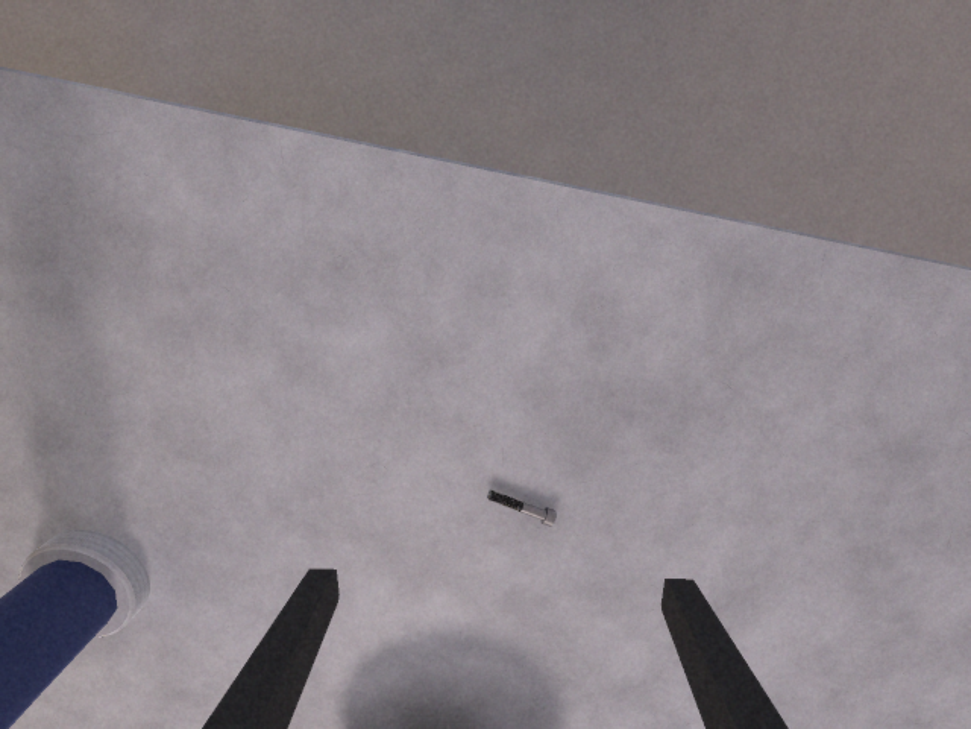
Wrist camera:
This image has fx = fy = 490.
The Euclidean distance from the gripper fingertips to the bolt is 24.7 cm.
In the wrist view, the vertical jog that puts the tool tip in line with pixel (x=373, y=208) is 8.7 cm up.
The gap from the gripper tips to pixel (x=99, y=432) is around 37.4 cm.
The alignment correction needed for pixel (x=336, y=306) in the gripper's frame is 11.1 cm left and 2.5 cm up.
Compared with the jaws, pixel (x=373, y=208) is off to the left.
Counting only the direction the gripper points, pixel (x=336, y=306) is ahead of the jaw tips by 22.2 cm.
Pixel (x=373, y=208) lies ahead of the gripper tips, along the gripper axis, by 22.3 cm.
